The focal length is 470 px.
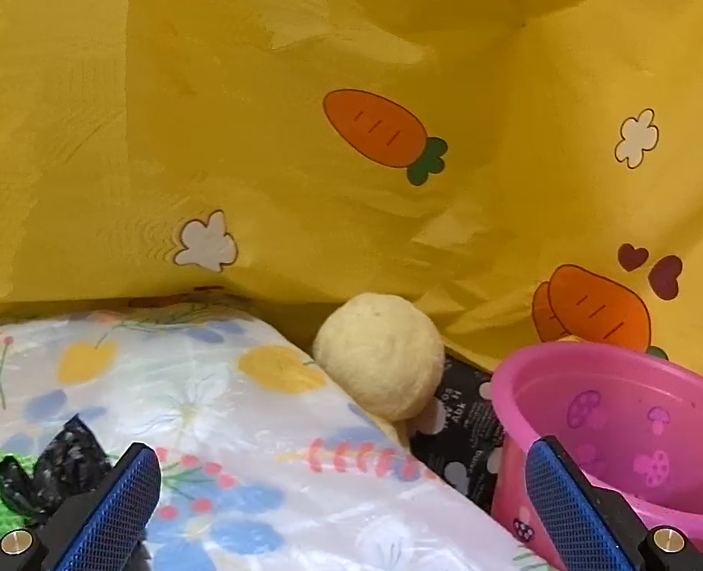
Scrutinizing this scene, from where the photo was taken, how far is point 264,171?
45.9 centimetres

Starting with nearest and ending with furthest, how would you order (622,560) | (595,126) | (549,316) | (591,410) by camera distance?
1. (622,560)
2. (591,410)
3. (595,126)
4. (549,316)

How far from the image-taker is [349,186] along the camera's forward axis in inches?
21.55

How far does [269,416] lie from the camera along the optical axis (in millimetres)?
340

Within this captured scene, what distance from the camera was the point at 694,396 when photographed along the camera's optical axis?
31.5 centimetres

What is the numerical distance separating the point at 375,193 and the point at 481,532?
0.41 m

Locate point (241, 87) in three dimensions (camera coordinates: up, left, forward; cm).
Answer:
(20.1, 10.9, 42.6)

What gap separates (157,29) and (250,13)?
0.495ft

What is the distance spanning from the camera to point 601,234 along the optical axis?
45.4 cm

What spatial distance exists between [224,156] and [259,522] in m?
0.32

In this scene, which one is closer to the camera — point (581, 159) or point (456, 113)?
point (581, 159)

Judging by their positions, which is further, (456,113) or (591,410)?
(456,113)

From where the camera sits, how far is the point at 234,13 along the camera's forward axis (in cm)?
40.6

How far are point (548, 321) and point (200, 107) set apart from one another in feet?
1.50

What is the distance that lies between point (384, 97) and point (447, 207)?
17.1cm

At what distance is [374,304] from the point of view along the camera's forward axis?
1.595 feet

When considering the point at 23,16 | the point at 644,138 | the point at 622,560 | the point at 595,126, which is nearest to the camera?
the point at 622,560

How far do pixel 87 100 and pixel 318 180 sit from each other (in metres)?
0.28

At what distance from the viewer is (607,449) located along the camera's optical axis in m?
0.37

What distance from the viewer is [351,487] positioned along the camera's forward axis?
0.28 meters

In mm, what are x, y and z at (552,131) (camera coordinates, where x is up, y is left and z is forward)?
(193, -246, 510)

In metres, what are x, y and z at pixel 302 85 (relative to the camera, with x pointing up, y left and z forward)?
(0.225, 0.054, 0.483)

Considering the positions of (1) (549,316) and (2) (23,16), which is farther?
(1) (549,316)
